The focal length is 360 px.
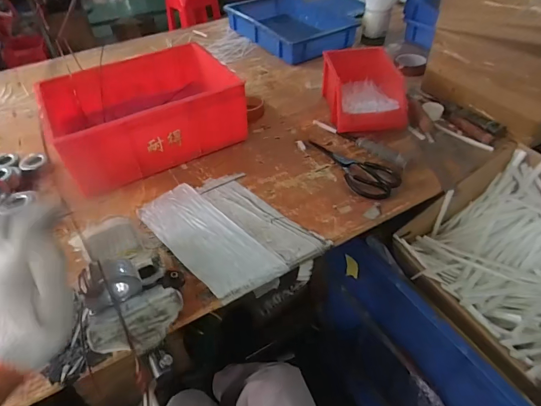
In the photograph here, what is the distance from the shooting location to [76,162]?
0.667m

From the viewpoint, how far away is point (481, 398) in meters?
0.586

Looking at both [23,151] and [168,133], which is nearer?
[168,133]

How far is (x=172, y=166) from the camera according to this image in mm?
797

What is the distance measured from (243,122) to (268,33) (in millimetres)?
574

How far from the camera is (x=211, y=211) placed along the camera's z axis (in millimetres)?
689

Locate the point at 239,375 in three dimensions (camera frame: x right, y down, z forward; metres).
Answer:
(-0.069, 0.384, 0.796)

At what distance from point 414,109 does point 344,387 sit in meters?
0.845

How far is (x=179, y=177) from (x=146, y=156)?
8.1 centimetres

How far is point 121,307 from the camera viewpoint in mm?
402

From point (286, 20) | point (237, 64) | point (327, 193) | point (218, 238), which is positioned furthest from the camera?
point (286, 20)

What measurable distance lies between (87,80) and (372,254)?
2.438ft

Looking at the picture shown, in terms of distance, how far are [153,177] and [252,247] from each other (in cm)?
30.5

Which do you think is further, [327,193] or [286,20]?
[286,20]

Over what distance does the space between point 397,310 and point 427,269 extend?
0.107 metres

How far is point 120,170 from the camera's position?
73.1 cm

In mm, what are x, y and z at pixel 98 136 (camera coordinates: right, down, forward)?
(-324, -125, 663)

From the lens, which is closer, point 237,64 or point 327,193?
point 327,193

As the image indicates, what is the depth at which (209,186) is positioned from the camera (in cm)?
74.5

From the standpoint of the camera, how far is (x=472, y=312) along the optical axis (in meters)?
0.612

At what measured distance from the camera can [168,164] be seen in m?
0.791

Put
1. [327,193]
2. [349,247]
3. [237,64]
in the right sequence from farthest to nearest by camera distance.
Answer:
[237,64]
[349,247]
[327,193]

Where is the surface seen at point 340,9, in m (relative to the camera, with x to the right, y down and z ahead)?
(0.276, -0.772, 1.453)
